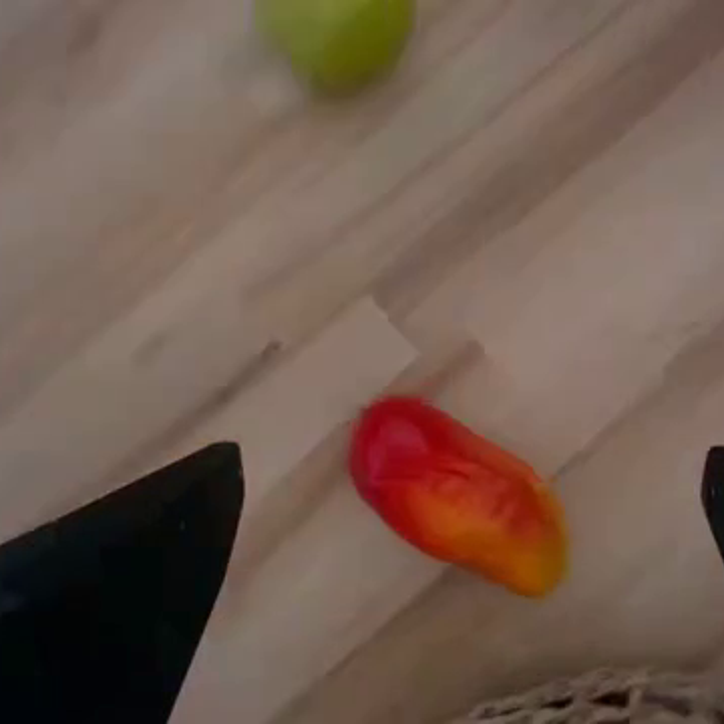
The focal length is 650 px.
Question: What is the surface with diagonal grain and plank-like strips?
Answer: A wood-patterned surface

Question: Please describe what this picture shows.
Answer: The picture shows a glossy red and orange pepper-like object lying on a wood-patterned surface between two dark gripper fingers, with a green object at the top and part of a woven item at the bottom edge.

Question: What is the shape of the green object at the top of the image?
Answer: The visible part of the green object is rounded.

Question: Give me the width of the red-to-orange pepper located at [459, 495], please. Report lengths in mm. Just the number.
Answer: 58

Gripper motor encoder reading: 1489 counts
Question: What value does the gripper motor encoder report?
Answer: 1489 counts

Question: How long is the red-to-orange pepper located at [459, 495], as best you can tell in mm? Just the number.
Answer: 117

